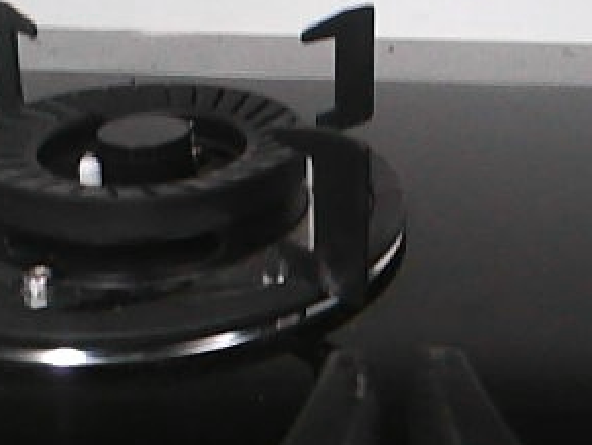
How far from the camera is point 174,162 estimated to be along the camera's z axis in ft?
1.099

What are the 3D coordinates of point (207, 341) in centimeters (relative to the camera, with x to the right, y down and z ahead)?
(-2.4, 3.2, 28.3)

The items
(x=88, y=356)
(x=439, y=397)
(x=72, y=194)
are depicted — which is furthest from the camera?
(x=72, y=194)

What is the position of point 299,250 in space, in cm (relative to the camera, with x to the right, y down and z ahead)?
(0.1, 0.8, 29.9)

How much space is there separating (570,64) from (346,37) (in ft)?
0.655

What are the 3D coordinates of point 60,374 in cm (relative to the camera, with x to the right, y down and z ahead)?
(-6.1, 3.9, 27.9)

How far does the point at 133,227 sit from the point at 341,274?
0.203 ft

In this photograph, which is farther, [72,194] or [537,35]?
[537,35]

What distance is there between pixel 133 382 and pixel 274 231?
0.071m

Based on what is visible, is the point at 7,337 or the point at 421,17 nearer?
the point at 7,337

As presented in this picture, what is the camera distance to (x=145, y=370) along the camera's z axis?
0.917ft

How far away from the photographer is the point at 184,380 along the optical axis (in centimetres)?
27.4

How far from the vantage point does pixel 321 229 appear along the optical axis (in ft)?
0.935

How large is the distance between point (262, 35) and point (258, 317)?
0.340m

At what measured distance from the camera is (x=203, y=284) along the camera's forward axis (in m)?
0.301

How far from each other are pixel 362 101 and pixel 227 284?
0.449ft

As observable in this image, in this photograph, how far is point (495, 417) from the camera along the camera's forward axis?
0.095 meters

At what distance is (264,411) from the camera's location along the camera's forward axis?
26.1cm

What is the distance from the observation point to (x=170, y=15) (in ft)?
1.978

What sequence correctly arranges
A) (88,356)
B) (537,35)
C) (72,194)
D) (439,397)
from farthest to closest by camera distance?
(537,35) > (72,194) > (88,356) > (439,397)

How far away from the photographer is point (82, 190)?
303 millimetres

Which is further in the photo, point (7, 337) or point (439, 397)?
point (7, 337)

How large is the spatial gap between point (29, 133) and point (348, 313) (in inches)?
5.12
